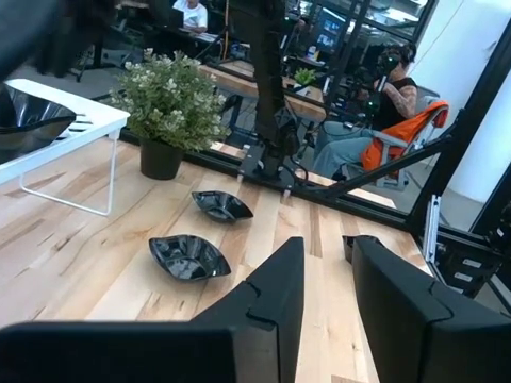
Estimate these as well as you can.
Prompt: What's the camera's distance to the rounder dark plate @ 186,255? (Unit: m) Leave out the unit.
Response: 0.448

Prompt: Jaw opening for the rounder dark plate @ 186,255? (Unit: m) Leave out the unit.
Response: 0.085

